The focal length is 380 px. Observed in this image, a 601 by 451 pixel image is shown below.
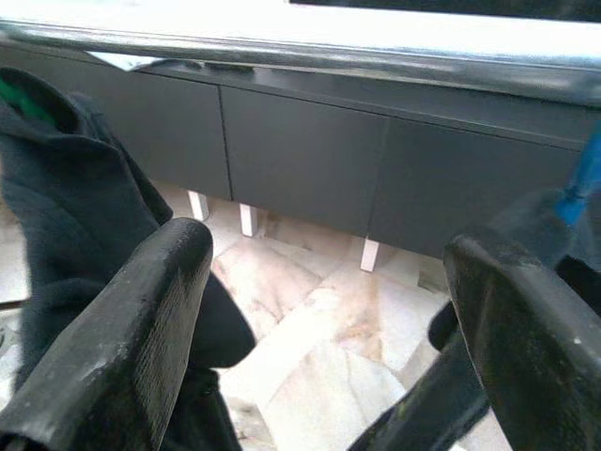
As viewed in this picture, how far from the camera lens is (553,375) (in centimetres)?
5.9

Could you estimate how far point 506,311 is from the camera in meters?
0.070

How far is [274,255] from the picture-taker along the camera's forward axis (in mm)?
1152

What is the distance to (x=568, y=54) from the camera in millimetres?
95

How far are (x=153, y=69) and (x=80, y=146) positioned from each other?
2.572 ft

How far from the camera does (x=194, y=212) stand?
49.07 inches

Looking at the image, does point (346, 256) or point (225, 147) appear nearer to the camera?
point (225, 147)

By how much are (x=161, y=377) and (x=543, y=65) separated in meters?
0.112

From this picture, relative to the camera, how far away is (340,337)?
943mm

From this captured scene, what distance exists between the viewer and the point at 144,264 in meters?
0.071

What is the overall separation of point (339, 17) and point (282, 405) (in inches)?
33.31

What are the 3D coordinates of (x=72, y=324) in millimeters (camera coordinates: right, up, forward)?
(-38, -16, 61)

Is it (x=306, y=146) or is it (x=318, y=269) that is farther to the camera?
(x=318, y=269)

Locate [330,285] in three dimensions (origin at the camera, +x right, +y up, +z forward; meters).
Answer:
(0.084, -0.165, 1.068)

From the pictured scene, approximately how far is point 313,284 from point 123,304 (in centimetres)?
102.2

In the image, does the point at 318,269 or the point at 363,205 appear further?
the point at 318,269

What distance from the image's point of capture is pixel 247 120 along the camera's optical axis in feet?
2.739

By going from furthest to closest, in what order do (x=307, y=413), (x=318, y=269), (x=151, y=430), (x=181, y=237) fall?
(x=318, y=269) > (x=307, y=413) > (x=181, y=237) > (x=151, y=430)

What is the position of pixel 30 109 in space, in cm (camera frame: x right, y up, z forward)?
(-12.4, 5.4, 17.1)

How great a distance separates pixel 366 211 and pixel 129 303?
81.8cm

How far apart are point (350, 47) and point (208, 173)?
0.918 m

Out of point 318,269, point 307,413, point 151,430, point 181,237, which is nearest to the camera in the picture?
point 151,430

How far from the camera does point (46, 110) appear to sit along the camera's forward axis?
0.565ft
